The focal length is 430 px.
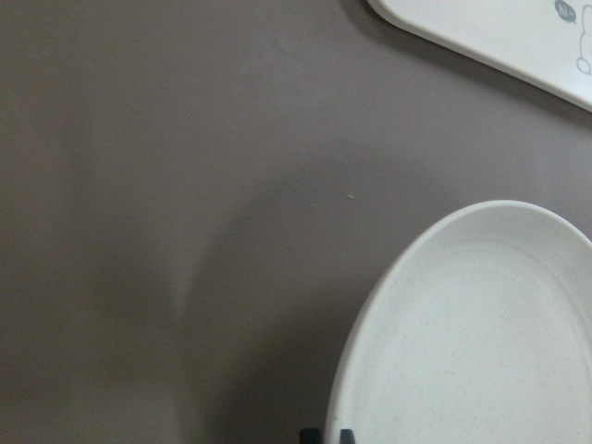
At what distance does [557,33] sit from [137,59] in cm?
29.1

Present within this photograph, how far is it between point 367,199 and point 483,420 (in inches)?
4.59

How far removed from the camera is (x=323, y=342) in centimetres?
20.2

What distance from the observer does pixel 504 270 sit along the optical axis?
21.0cm

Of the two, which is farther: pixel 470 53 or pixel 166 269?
pixel 470 53

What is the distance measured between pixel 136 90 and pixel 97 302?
0.085m

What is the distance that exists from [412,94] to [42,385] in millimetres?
219

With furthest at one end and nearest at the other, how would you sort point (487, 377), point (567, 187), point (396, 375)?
point (567, 187) > point (487, 377) > point (396, 375)

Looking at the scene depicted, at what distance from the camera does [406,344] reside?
18.3cm

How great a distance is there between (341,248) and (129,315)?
3.96 inches

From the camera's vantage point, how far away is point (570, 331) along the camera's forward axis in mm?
227

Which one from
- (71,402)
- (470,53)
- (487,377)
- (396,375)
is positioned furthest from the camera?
(470,53)

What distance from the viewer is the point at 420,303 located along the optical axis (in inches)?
7.38

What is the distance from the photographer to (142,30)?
175 millimetres

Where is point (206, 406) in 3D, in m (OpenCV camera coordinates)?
(-0.036, 0.074, 0.175)

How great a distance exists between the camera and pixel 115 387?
16.0 centimetres

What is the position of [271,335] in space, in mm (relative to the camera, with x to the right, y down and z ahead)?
(-11, 49, 190)

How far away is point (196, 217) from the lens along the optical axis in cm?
17.9

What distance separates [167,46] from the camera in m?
0.179

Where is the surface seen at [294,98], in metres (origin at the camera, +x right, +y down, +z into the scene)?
(-0.001, -0.060, 0.205)

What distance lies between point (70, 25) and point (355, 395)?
0.179 metres

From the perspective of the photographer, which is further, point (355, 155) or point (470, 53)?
point (470, 53)

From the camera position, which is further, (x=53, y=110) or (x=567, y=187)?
(x=567, y=187)
